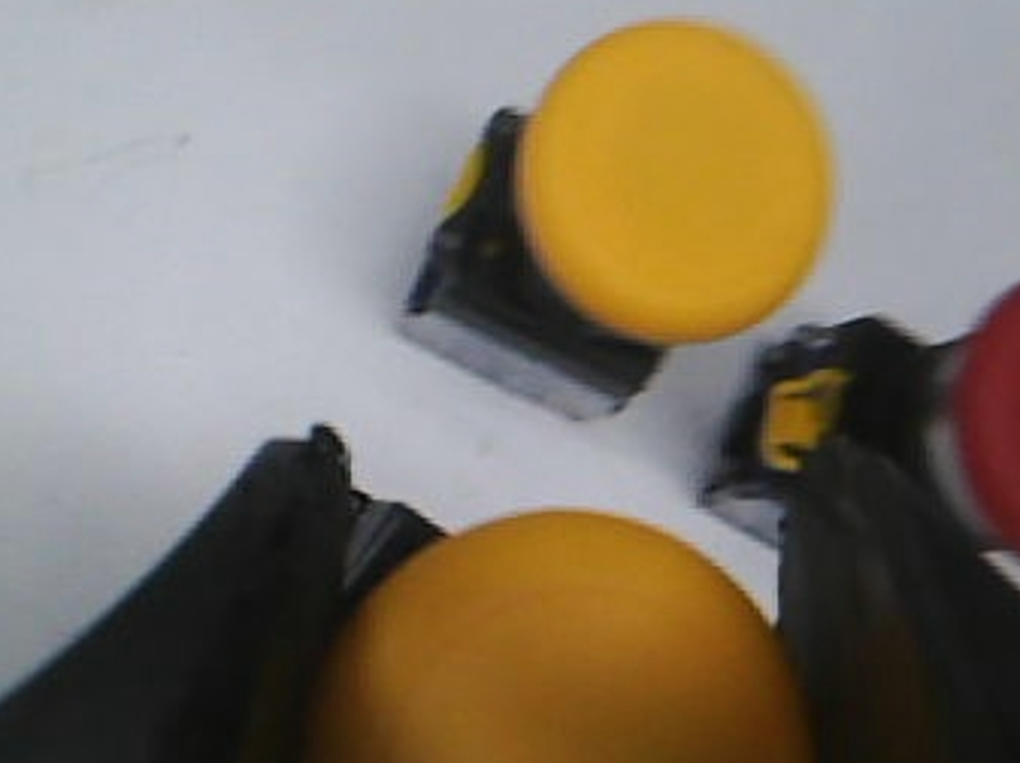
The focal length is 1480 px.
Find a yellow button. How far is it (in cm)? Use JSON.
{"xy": [676, 171], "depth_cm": 16.6}
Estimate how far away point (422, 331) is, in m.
0.22
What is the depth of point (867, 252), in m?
0.26
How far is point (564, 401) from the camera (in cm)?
22.5
